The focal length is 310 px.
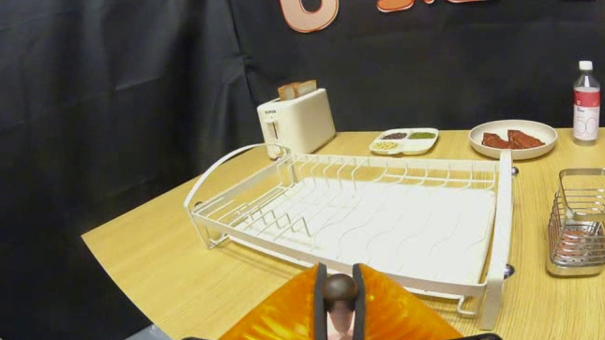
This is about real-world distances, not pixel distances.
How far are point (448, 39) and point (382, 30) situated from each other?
0.197m

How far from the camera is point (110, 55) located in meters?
0.821

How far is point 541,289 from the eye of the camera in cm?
20.3

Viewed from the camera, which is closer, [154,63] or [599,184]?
[599,184]

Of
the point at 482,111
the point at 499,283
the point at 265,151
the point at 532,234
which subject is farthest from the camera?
the point at 265,151

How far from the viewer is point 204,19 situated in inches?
39.31

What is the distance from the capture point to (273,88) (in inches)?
43.91

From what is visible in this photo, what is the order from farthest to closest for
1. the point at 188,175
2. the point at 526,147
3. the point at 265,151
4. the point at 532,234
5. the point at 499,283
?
the point at 188,175
the point at 265,151
the point at 526,147
the point at 532,234
the point at 499,283

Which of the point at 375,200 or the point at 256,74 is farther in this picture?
the point at 256,74

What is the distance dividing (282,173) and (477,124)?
1.714ft

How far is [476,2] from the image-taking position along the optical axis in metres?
0.559

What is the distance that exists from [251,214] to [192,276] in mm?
171

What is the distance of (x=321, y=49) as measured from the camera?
0.917 metres

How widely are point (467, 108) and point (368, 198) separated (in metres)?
0.468

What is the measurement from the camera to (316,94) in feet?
2.441

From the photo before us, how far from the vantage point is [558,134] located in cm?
49.6

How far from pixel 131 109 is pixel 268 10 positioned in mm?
628

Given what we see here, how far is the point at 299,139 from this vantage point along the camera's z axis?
0.696m

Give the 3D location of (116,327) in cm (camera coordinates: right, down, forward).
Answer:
(-73.5, 71.3, 86.2)

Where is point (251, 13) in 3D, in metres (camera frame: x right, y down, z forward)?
(-0.211, -0.673, 1.019)

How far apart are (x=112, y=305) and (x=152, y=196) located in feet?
1.719

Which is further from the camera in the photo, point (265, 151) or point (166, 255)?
point (265, 151)

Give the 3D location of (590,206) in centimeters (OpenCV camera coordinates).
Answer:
(37.0, 7.0, 26.6)
